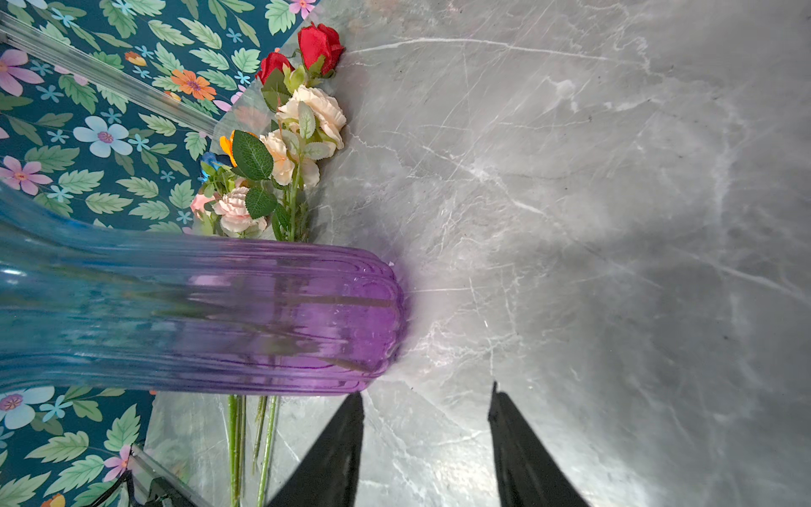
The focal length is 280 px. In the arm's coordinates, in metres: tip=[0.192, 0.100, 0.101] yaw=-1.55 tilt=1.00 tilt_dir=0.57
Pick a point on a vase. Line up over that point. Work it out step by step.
Vase: pixel (133, 310)
Going straight down, the gripper lands at: (522, 383)
Error right in the picture ≈ -0.148 m
Error up in the picture ≈ 0.036 m
Picture right, in the arm's axes = (cos(yaw), sin(yaw)) = (cos(-1.55), sin(-1.55)) = (0.021, -1.000)
Picture up, in the arm's axes = (-sin(yaw), cos(yaw)) = (1.000, 0.021)
Move = error right × picture right + error up × picture up = -0.148 × (0.021, -1.000) + 0.036 × (1.000, 0.021) = (0.033, 0.149) m
New position = tip + move = (0.192, 0.100) + (0.033, 0.149) = (0.225, 0.249) m
Distance to move = √(0.033² + 0.149²) = 0.153 m
Lined up before the move (within 0.02 m)? 0.153 ≥ 0.02, so no
